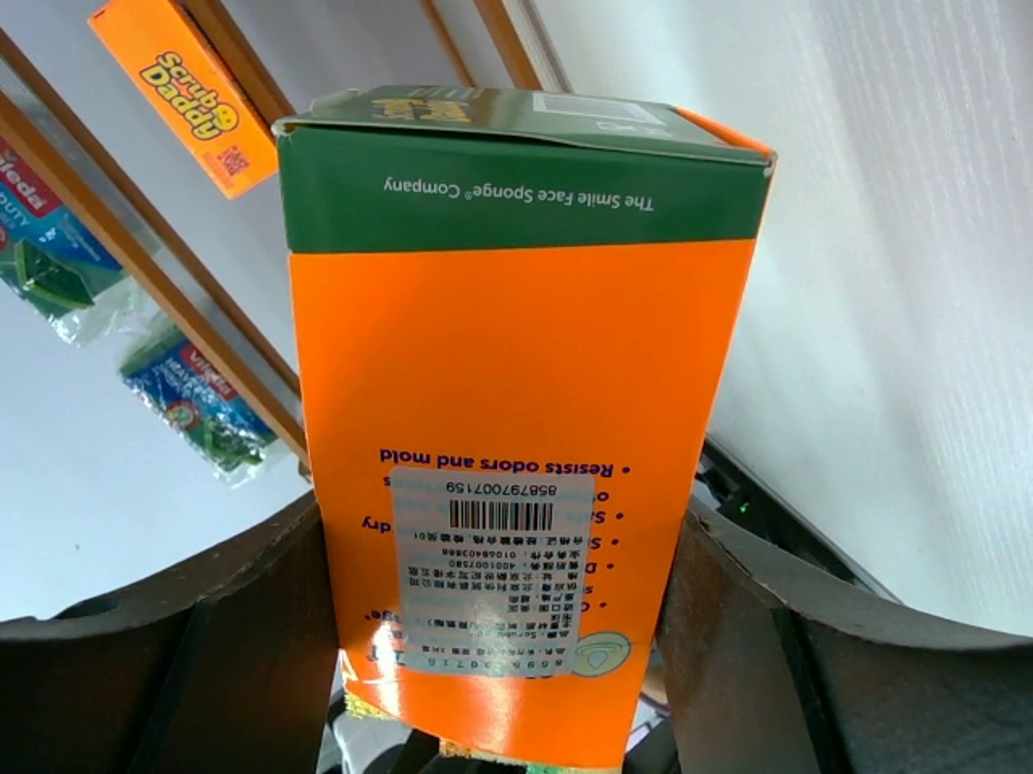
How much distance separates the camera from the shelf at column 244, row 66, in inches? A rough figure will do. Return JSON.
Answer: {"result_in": 14}
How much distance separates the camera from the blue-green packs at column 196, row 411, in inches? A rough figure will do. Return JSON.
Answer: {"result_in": 19}
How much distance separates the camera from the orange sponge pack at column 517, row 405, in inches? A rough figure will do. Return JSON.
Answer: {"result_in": 4}
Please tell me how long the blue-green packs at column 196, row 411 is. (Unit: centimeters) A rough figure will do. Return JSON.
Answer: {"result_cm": 13}
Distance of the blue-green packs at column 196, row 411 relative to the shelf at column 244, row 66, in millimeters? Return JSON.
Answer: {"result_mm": 252}
